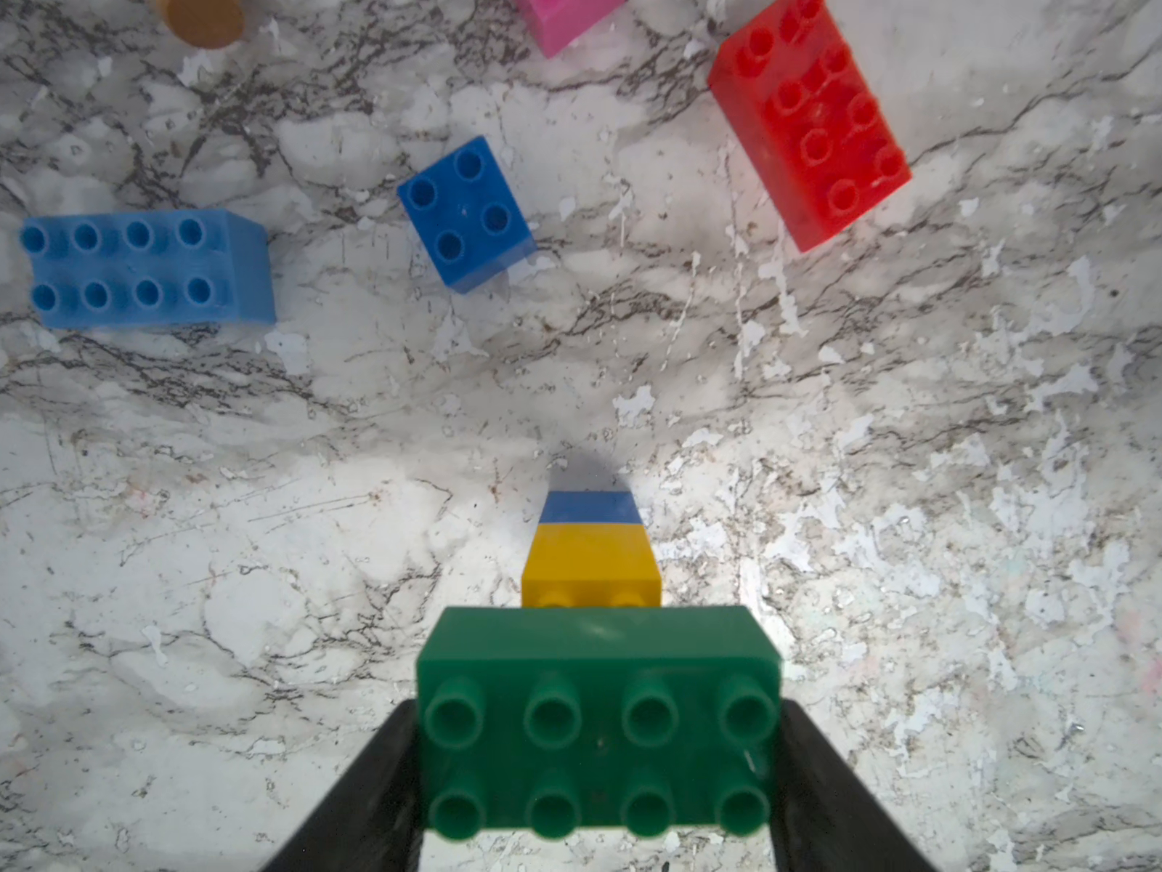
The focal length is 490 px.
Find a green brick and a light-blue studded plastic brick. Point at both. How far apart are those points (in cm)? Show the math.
Green brick: pixel (597, 716), depth ≈ 8.3 cm
Light-blue studded plastic brick: pixel (137, 267), depth ≈ 15.7 cm
Offset in the image plane ≈ 17.5 cm
Depth offset = 15.7 − 8.3 = 7.4 cm
Distance = √(offset in the image plane² + depth offset²) = √(17.5² + 7.4²) = 19.0 cm
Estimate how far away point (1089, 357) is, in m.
0.179
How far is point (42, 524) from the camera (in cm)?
18.6
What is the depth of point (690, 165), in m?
0.169
